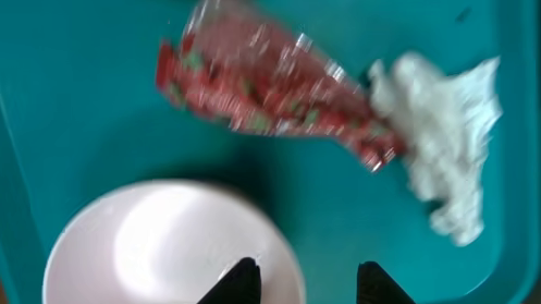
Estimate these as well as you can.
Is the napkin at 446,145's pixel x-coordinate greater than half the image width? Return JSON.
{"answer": "yes"}

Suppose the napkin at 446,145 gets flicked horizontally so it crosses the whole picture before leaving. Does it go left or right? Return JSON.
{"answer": "left"}

